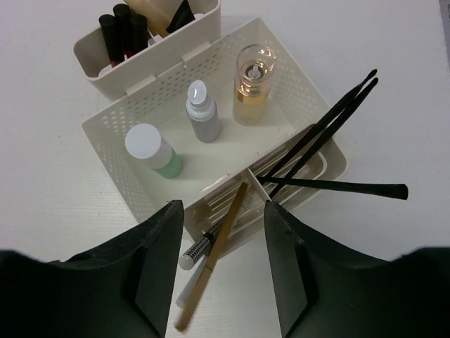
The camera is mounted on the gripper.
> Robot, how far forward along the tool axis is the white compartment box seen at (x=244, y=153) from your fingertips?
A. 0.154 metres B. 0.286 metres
A.
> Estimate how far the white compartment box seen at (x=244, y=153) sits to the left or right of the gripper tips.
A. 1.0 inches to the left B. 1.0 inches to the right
B.
